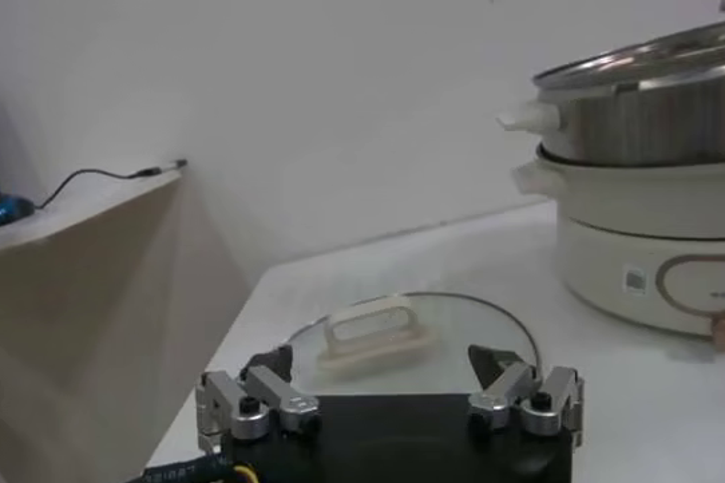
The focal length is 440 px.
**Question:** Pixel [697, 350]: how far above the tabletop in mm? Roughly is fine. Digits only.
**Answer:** 0

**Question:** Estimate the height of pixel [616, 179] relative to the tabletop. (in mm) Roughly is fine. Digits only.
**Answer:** 137

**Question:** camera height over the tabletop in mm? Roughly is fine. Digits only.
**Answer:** 245

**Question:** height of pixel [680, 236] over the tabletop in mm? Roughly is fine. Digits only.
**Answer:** 92

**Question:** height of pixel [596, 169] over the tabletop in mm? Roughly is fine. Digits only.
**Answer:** 145

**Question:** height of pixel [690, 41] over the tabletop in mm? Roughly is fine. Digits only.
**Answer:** 209

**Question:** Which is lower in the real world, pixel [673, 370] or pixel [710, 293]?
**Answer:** pixel [673, 370]

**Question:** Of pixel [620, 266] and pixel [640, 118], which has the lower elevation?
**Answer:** pixel [620, 266]

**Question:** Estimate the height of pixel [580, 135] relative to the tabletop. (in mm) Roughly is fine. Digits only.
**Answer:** 170

